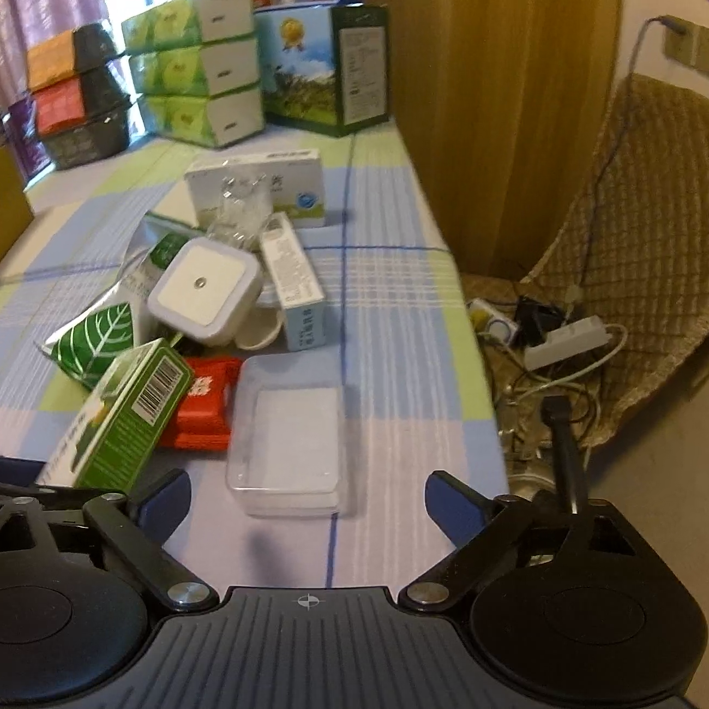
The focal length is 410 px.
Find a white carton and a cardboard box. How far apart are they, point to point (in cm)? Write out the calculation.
White carton: pixel (301, 296), depth: about 24.9 cm
Cardboard box: pixel (322, 55), depth: about 41.7 cm
Offset across the image: about 37.7 cm
Depth offset = 41.7 - 24.9 = 16.8 cm
Straight-line distance = sqrt(offset across the image^2 + depth offset^2) = sqrt(37.7^2 + 16.8^2) = 41.3 cm
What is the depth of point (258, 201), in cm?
31.1
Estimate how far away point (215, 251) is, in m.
0.260
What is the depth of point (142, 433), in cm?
19.9
